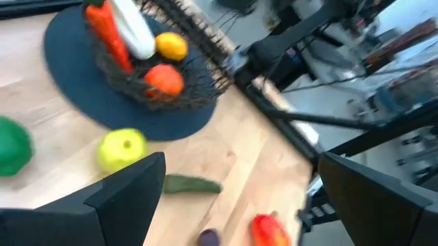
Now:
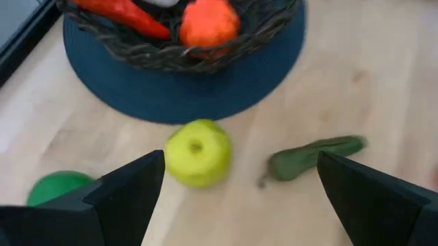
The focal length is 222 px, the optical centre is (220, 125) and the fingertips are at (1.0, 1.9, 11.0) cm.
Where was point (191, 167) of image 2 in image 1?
[119, 154]
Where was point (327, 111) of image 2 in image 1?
[207, 164]
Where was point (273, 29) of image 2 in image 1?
[199, 103]
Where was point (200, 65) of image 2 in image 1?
[150, 100]
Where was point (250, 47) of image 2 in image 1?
[183, 105]
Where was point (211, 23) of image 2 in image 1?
[168, 81]
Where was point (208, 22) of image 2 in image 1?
[167, 80]
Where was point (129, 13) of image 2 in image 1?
[118, 49]
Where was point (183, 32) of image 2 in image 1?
[149, 77]
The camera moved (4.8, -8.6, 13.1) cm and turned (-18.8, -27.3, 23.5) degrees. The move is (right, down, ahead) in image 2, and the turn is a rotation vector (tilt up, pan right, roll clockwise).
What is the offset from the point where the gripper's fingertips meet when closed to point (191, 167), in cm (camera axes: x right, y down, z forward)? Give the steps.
In image 1: (119, 154)
Lens distortion: small
Corrected for the turn = (119, 154) rotated by (18.8, 27.3, -23.5) degrees = (233, 96)
Shift in y = 96 - 167 = -71 px
Pixels from centre = 96 - 125 = -29 px
Depth = (focal length * move down - pixels from centre * move ahead) / shift = (222 * (-8.6) - (-29) * 13.1) / (-71) = (-1909.2 - (-379.9)) / (-71) = -1529.3 / (-71) = 21.5 cm
Right of the camera = (x - centre x) * depth / focal length = (191 - 220) * 21.5 / 222 = -2.8 cm
Down from the camera = (y - centre y) * depth / focal length = (167 - 125) * 21.5 / 222 = 4.1 cm
Offset = (right, down, depth) - fingertips = (-2.8, 4.1, 21.5) - (1.0, 1.9, 11.0) = (-3.8, 2.2, 10.5) cm
If I closed now, would that point be between the fingertips? no
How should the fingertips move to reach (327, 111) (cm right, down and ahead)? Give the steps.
In image 1: (207, 164)
Lens distortion: small
Corrected for the turn = (207, 164) rotated by (18.8, 27.3, -23.5) degrees = (319, 70)
Shift in y = 70 - 111 = -41 px
Pixels from centre = 70 - 125 = -55 px
Depth = (focal length * move down - pixels from centre * move ahead) / shift = (222 * (-8.6) - (-55) * 13.1) / (-41) = (-1909.2 - (-720.5)) / (-41) = -1188.7 / (-41) = 29.0 cm
Right of the camera = (x - centre x) * depth / focal length = (327 - 220) * 29.0 / 222 = 14.0 cm
Down from the camera = (y - centre y) * depth / focal length = (111 - 125) * 29.0 / 222 = -1.8 cm
Offset = (right, down, depth) - fingertips = (14.0, -1.8, 29.0) - (1.0, 1.9, 11.0) = (13.0, -3.7, 18.0) cm
If I closed now, would that point be between the fingertips? no
